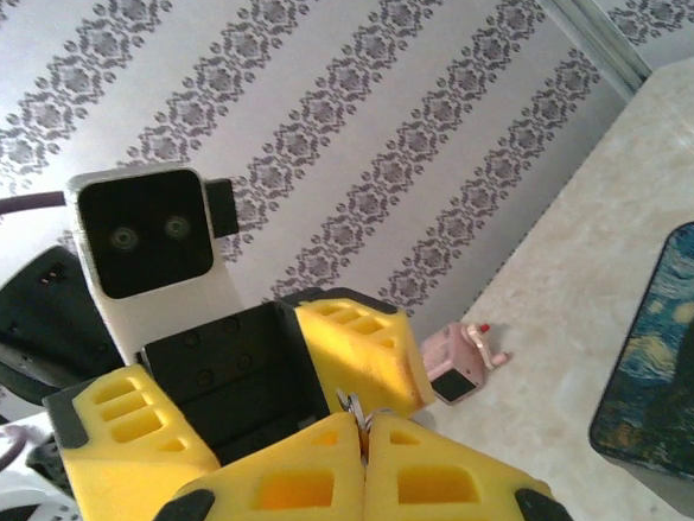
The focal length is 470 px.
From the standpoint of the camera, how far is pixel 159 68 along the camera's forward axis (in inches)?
24.47

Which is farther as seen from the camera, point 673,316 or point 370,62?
point 370,62

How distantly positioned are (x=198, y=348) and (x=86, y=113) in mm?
573

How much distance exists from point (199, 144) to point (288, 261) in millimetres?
204

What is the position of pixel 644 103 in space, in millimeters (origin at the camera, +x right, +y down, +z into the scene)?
(416, -219, 636)

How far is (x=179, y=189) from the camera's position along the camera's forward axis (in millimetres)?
170

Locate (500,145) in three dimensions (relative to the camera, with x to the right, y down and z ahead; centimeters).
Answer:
(23.9, -17.9, 72.2)

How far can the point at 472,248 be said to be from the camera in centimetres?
73.7

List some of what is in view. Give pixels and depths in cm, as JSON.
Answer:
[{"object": "starry-night tin", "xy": [679, 366], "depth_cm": 26.1}, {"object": "pink toy", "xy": [465, 361], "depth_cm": 53.4}]

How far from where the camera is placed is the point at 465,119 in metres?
0.707

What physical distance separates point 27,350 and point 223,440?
11.3 cm

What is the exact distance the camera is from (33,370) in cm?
22.4

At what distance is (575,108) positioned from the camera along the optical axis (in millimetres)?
733

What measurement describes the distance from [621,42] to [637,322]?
58.4cm

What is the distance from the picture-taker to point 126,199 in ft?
0.524

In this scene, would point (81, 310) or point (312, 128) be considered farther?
point (312, 128)

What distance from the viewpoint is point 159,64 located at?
621 mm

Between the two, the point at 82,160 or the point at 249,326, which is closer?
the point at 249,326
